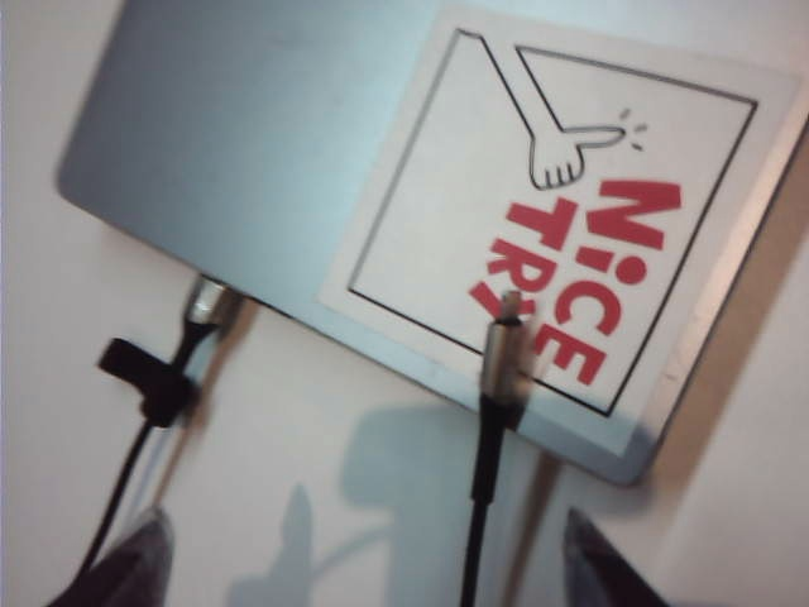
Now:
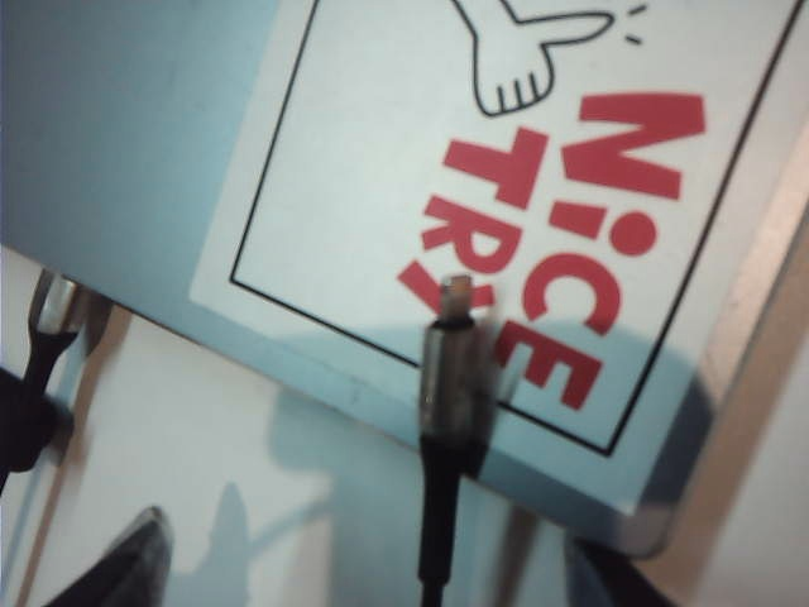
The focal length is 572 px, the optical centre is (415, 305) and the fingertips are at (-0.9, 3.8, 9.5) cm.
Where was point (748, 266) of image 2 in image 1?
[705, 293]
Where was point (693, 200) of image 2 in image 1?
[671, 250]
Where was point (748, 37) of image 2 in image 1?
[710, 150]
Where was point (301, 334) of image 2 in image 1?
[397, 329]
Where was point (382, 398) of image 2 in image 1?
[453, 375]
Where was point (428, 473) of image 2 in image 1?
[483, 422]
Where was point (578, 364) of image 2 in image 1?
[590, 355]
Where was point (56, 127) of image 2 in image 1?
[221, 176]
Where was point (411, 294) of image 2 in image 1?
[478, 303]
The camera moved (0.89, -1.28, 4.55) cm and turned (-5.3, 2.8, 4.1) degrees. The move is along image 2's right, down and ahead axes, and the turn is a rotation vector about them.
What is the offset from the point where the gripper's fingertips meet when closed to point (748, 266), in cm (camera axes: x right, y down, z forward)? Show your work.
Same point in image 1: (705, 293)
Lens distortion: small
Without the rotation = (705, 293) rotated by (5.3, -2.8, -4.1) degrees = (669, 221)
Shift in x = 669 - 748 = -79 px
Pixels from centre = 669 - 415 = 254 px
Depth = (focal length * move right - pixels from centre * move ahead) / shift = (572 * 0.89 - 254 * 4.55) / (-79) = (509.08 - 1155.7) / (-79) = -646.62 / (-79) = 8.2 cm
Right of the camera = (x - centre x) * depth / focal length = (748 - 415) * 8.2 / 572 = 4.8 cm
Down from the camera = (y - centre y) * depth / focal length = (266 - 305) * 8.2 / 572 = -0.6 cm
Offset = (right, down, depth) - fingertips = (4.8, -0.6, 8.2) - (-0.9, 3.8, 9.5) = (5.7, -4.4, -1.3) cm
Between the fingers? no
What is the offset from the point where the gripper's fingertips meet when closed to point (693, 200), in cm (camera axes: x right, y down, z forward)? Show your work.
Same point in image 1: (671, 250)
Lens distortion: small
Without the rotation = (671, 250) rotated by (5.3, -2.8, -4.1) degrees = (635, 180)
Shift in x = 635 - 693 = -58 px
Pixels from centre = 635 - 415 = 220 px
Depth = (focal length * move right - pixels from centre * move ahead) / shift = (572 * 0.89 - 220 * 4.55) / (-58) = (509.08 - 1001) / (-58) = -491.92 / (-58) = 8.5 cm
Right of the camera = (x - centre x) * depth / focal length = (693 - 415) * 8.5 / 572 = 4.1 cm
Down from the camera = (y - centre y) * depth / focal length = (200 - 305) * 8.5 / 572 = -1.6 cm
Offset = (right, down, depth) - fingertips = (4.1, -1.6, 8.5) - (-0.9, 3.8, 9.5) = (5.0, -5.4, -1.0) cm
Between the fingers? no
